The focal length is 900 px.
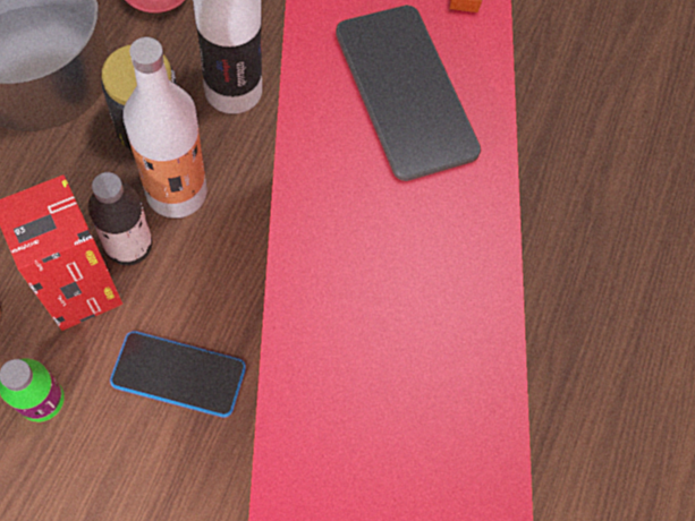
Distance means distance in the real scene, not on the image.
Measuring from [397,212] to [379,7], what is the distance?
7.08 inches

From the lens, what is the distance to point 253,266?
111.0 centimetres

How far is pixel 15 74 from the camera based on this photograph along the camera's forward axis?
1178 mm

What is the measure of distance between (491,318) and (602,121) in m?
0.689

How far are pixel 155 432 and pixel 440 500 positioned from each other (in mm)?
527

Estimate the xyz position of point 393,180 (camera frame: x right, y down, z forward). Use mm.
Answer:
(34, -59, 662)

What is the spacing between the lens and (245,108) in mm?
1183

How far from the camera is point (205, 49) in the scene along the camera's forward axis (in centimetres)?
107.2

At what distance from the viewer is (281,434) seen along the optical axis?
58.7cm

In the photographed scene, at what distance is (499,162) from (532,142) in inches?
21.88

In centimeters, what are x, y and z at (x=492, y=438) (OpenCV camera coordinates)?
(9.6, 11.8, 59.7)

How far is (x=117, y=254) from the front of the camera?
3.492ft

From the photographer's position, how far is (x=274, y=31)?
48.83 inches

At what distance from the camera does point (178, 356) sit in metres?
1.052

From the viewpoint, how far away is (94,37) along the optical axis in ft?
3.588

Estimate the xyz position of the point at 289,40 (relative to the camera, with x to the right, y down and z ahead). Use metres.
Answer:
(-0.045, -0.171, 0.700)

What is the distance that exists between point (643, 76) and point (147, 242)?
0.719m
